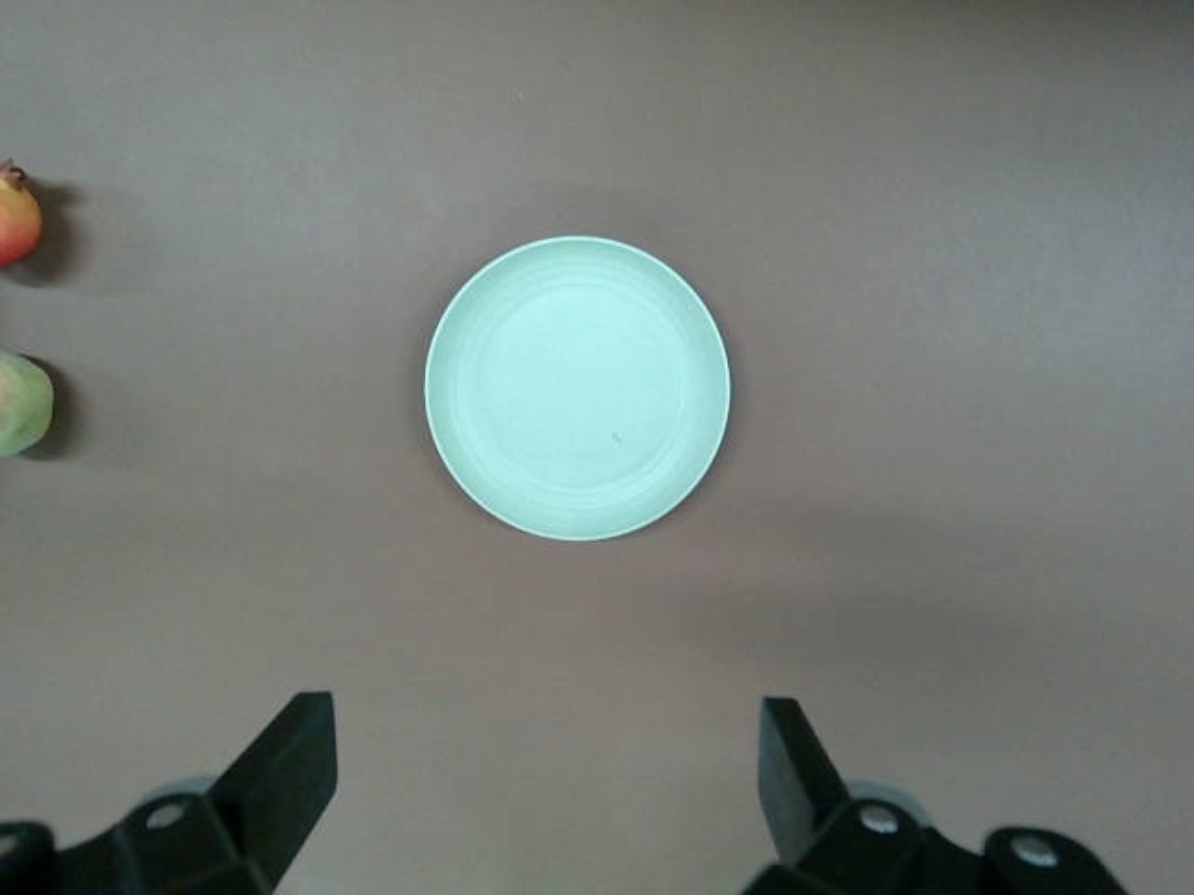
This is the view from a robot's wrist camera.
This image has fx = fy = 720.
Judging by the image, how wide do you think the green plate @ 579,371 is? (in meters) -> roughly 0.226 meters
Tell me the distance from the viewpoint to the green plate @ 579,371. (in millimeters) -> roughly 552 millimeters
